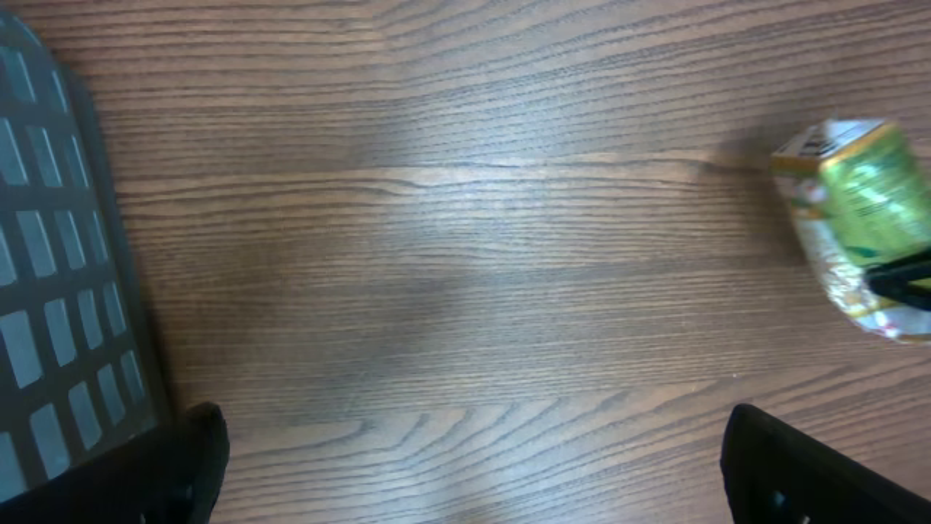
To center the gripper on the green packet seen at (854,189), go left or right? right
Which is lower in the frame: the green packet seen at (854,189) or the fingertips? the fingertips
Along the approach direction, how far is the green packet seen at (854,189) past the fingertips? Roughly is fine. 7 in
